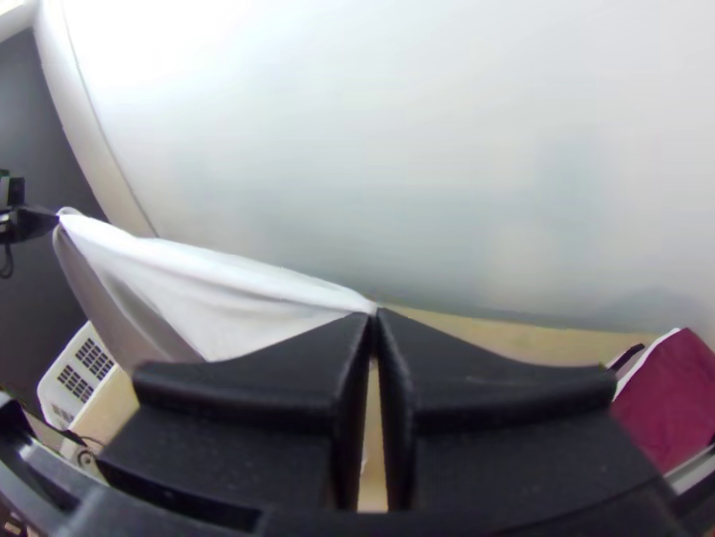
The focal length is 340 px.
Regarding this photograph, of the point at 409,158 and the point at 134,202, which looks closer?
the point at 409,158

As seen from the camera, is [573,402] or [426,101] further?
[426,101]

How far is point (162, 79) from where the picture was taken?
592 mm

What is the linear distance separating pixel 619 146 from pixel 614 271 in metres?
0.243

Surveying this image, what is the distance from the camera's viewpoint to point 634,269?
46.4 centimetres

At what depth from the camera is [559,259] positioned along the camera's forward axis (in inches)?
20.54

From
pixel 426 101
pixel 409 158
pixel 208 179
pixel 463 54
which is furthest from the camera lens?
pixel 208 179

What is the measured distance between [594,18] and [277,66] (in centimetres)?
48.5

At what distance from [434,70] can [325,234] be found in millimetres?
409

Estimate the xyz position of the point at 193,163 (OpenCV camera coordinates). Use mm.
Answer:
(-407, -244, 738)

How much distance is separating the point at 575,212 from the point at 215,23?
2.298 ft

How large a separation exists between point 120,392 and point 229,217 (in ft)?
1.813

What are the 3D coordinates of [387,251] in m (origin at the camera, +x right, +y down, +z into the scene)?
(0.060, -0.034, 0.672)

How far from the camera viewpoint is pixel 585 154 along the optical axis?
38.5 centimetres

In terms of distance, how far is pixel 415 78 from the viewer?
0.417 meters

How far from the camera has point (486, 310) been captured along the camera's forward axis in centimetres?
67.9

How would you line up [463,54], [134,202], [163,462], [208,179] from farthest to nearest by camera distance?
[134,202], [208,179], [463,54], [163,462]

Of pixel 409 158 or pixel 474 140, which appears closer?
pixel 474 140

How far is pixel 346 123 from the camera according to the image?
1.682 ft

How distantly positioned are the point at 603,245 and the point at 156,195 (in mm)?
1154

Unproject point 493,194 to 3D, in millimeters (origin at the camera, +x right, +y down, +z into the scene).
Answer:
(212, -113, 495)

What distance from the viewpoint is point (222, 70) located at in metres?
0.523

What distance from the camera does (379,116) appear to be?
18.96 inches
